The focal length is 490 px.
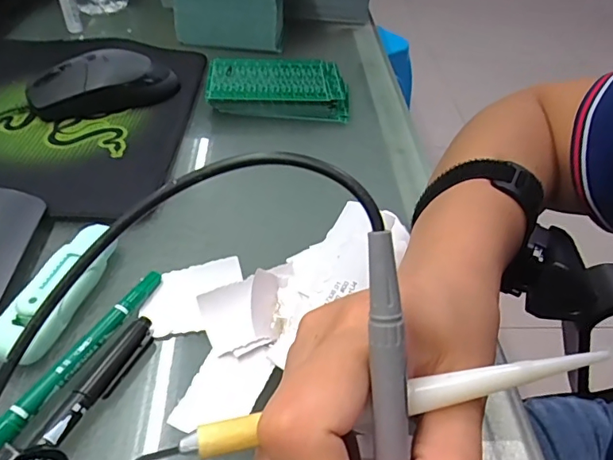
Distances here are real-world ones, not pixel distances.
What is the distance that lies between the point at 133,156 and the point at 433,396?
0.980 feet

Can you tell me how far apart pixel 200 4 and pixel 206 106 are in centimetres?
14.3

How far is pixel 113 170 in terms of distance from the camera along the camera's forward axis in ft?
1.175

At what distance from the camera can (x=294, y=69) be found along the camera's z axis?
451mm

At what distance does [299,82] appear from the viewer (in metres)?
0.437

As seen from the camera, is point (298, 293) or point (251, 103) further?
point (251, 103)

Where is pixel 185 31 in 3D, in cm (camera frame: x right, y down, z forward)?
(-12.4, -20.4, 51.6)

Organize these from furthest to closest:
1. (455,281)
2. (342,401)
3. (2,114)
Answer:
(2,114) > (455,281) > (342,401)

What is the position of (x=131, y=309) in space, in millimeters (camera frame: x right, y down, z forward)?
(-91, 41, 262)

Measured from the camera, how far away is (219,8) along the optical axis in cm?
49.4

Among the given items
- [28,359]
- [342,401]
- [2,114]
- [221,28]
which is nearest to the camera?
[342,401]

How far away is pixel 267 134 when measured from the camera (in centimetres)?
40.1

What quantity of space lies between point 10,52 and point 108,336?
37.6 cm

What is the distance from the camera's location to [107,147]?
38.0 centimetres

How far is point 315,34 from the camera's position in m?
0.574

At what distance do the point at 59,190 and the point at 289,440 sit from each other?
0.280 m

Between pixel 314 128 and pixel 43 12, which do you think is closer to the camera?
pixel 314 128

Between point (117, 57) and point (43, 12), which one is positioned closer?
point (117, 57)

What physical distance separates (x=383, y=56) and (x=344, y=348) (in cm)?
47.3

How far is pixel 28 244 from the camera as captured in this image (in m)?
0.295

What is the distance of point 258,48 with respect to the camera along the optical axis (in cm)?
51.8

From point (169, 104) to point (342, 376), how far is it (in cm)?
36.0

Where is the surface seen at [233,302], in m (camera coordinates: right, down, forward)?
(-0.037, 0.037, 0.254)
